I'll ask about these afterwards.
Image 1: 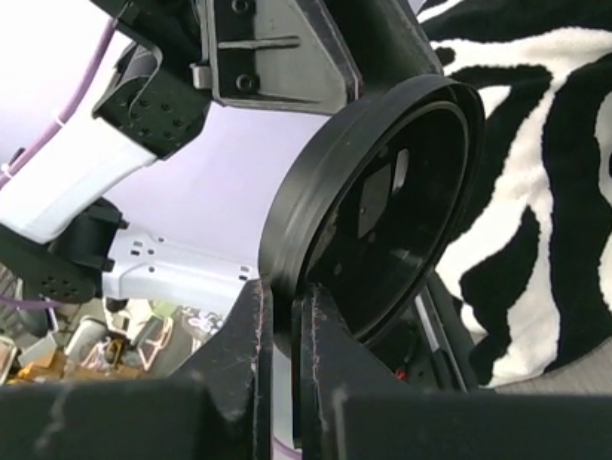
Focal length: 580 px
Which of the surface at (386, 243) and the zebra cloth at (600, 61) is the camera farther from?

The zebra cloth at (600, 61), it's more distant.

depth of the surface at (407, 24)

That's 199 millimetres.

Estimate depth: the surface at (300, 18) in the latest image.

Somewhere near 195 millimetres.

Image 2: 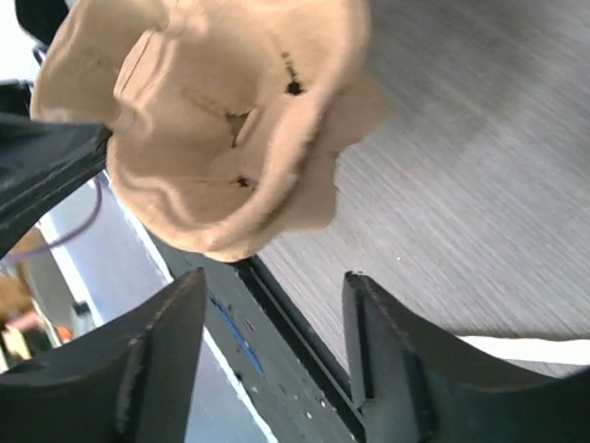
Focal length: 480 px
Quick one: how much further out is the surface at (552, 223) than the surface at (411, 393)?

Something like 121 millimetres.

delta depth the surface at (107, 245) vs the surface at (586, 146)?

It's 503 millimetres farther away.

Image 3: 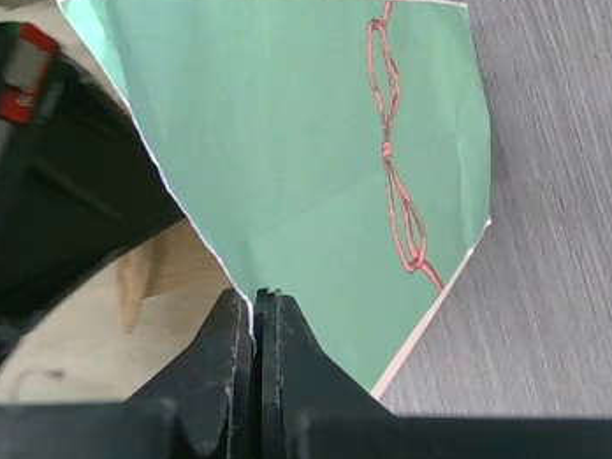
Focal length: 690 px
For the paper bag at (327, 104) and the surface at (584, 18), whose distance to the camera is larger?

The surface at (584, 18).

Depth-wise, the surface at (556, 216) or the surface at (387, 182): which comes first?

The surface at (387, 182) is closest.

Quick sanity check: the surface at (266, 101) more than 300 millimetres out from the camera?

no

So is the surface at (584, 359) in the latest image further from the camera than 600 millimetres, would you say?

no

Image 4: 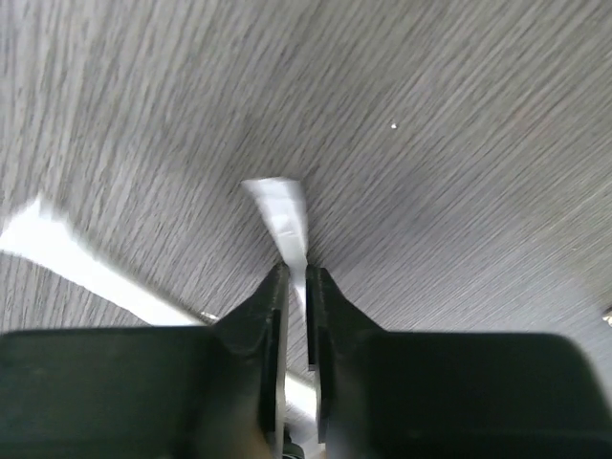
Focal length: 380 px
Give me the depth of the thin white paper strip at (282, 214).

Roughly 129 millimetres.

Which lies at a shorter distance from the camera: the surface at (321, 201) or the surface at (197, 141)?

the surface at (197, 141)

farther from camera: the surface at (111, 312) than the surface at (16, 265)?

yes

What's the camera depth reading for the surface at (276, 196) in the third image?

I'd estimate 161 millimetres.

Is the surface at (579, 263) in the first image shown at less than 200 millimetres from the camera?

no

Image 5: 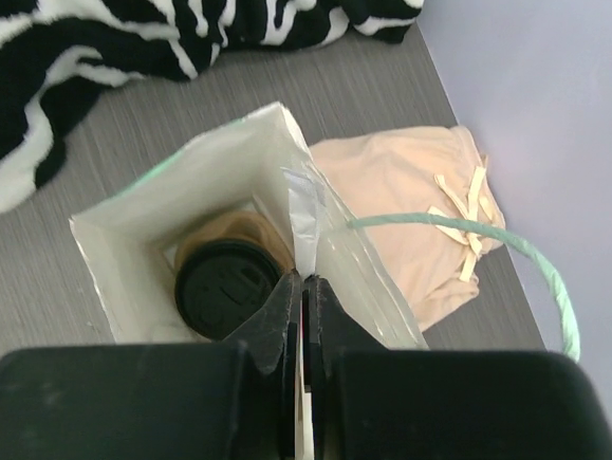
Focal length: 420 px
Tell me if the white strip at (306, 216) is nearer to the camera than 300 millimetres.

yes

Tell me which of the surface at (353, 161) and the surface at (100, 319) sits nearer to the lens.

The closer one is the surface at (100, 319).

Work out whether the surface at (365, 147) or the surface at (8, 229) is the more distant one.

It would be the surface at (365, 147).

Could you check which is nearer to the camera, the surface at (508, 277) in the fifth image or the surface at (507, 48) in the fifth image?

Going with the surface at (507, 48) in the fifth image.

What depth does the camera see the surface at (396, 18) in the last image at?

Approximately 530 millimetres.

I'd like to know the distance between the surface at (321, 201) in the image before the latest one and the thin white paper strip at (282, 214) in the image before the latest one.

14 millimetres

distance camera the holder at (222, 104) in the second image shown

I'd estimate 202 millimetres.

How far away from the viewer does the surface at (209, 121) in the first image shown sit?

791 millimetres from the camera.

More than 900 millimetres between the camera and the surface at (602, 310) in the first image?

no

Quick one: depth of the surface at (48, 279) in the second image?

Roughly 1313 millimetres from the viewpoint.

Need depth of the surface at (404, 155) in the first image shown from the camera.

Close to 180 millimetres.

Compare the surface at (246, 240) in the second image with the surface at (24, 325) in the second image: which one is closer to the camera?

Should be the surface at (246, 240) in the second image.

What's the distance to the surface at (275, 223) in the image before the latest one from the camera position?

Depth: 131 millimetres.

